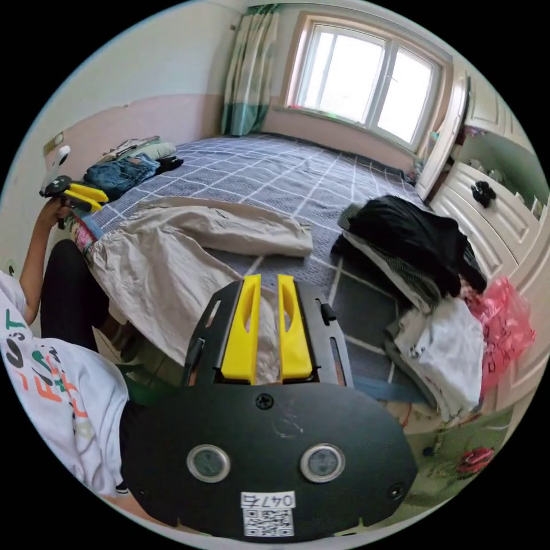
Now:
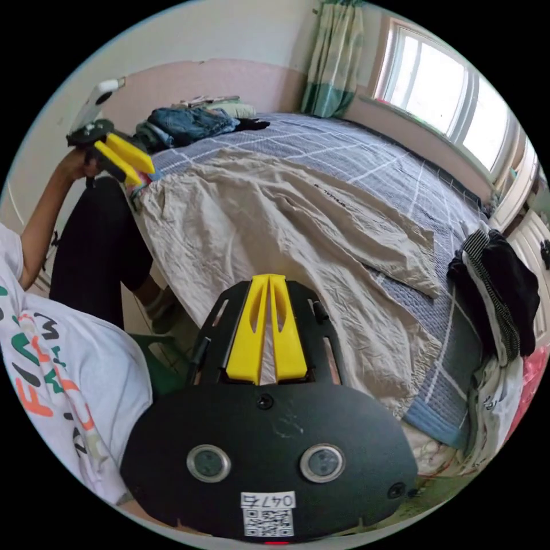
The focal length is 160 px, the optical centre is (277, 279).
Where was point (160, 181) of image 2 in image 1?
[100, 240]
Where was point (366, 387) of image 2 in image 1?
hidden
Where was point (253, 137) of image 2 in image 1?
[168, 179]
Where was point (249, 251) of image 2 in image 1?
[157, 278]
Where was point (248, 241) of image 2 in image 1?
[156, 271]
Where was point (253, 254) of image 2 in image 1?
[159, 278]
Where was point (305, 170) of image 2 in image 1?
[203, 203]
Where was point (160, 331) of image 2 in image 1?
[127, 359]
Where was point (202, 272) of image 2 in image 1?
[134, 296]
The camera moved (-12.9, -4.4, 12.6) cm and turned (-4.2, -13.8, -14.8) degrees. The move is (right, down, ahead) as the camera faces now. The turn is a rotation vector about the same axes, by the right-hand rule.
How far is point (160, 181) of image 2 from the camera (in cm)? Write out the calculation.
Same point in image 1: (100, 240)
Lens distortion: too large to triangulate
Estimated depth: about 25.6 cm
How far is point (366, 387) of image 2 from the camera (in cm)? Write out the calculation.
Same point in image 1: hidden, so can't triangulate
Estimated depth: about 14.1 cm
